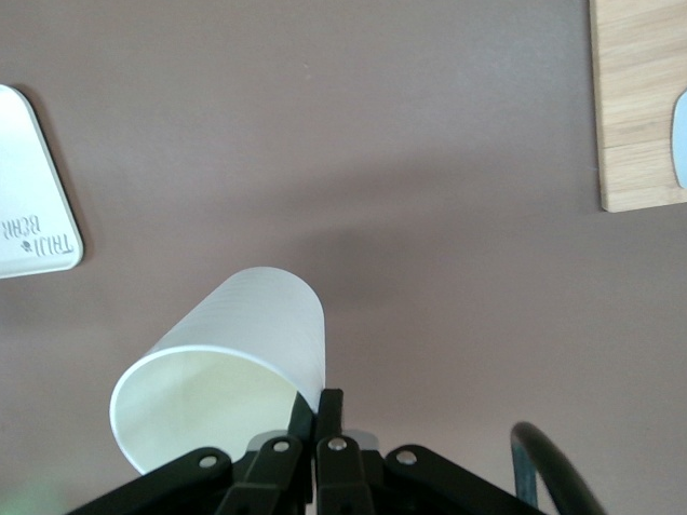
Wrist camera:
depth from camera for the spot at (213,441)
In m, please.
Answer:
0.177
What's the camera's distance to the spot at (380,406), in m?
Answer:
0.489
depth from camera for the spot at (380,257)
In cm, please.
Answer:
43.3
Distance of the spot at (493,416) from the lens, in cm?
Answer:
45.6
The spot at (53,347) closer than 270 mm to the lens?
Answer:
no
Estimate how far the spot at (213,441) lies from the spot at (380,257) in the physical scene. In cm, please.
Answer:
28.4
